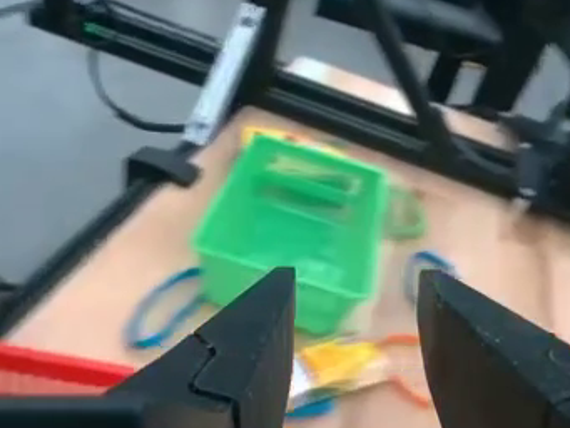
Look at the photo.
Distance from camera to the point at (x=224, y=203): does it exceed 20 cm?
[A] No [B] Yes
B
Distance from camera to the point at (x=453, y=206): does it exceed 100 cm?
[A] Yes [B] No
B
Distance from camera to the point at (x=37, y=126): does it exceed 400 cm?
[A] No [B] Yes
A
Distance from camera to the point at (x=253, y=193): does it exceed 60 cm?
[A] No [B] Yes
A
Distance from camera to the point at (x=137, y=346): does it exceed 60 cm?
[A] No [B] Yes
A
